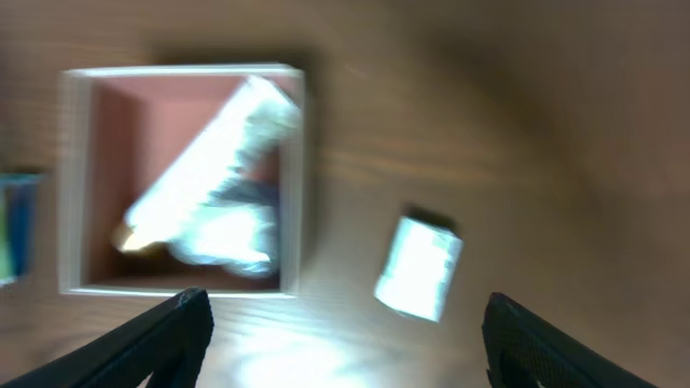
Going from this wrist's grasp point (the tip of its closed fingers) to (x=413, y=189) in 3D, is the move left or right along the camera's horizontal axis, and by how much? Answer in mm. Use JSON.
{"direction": "right", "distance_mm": 76}

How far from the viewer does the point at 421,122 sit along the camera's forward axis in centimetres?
37.0

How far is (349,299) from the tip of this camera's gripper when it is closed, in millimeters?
286

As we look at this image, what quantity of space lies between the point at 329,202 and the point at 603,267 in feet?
0.96

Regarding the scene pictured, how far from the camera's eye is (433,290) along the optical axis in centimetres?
34.1

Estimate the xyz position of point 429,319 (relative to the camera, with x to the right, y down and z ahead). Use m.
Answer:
(0.092, 0.133, 0.365)

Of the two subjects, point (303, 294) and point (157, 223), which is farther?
point (303, 294)

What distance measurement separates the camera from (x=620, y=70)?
14.24 inches

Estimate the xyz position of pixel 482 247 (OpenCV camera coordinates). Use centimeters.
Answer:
(14.7, 5.7, 36.4)

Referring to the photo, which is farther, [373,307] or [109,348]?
[373,307]

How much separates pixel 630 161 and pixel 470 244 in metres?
0.19

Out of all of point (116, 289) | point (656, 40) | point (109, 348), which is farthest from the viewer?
point (656, 40)

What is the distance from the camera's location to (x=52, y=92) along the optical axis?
0.39 m

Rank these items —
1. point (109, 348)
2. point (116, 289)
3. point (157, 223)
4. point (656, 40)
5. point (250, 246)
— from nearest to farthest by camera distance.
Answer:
point (109, 348)
point (250, 246)
point (116, 289)
point (157, 223)
point (656, 40)

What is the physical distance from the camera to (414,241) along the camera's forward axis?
0.34m

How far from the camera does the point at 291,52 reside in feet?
1.24

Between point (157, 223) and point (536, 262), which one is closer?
point (157, 223)

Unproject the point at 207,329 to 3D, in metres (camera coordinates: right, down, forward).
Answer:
(-0.037, 0.038, 0.096)

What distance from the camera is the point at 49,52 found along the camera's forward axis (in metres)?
0.39

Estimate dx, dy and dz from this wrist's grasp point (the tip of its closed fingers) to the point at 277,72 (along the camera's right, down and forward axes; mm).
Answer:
(-54, -135, 199)

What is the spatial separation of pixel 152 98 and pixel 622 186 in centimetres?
50.7

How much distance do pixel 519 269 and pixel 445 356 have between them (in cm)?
11.8

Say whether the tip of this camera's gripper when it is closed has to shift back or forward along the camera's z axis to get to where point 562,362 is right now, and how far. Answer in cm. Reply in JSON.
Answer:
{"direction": "back", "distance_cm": 3.4}

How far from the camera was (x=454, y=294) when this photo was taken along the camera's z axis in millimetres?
365

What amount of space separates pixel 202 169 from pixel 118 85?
0.12m

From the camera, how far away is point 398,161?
371 mm

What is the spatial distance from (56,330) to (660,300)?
64.4 centimetres
